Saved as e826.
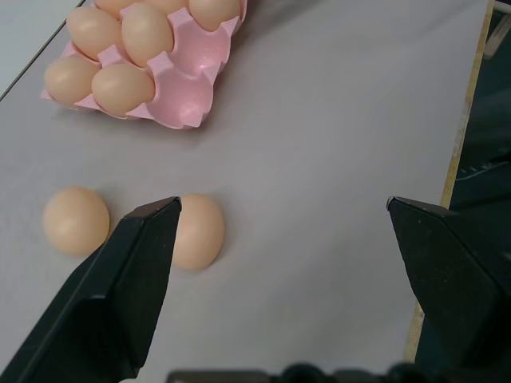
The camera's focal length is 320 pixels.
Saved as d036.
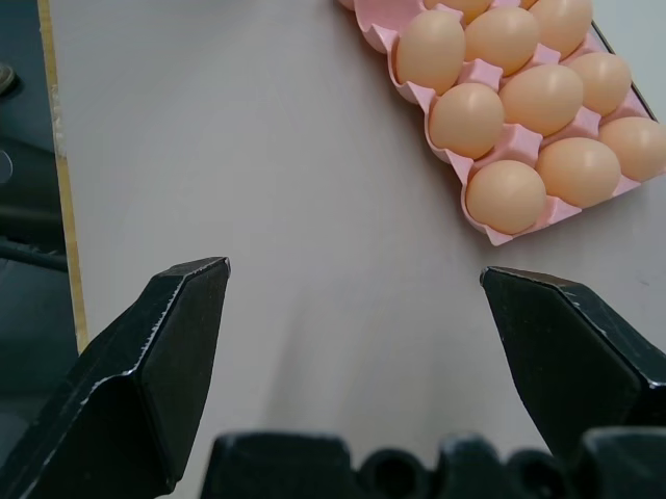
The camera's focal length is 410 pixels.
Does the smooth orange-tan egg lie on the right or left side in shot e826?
left
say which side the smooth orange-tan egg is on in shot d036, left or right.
right
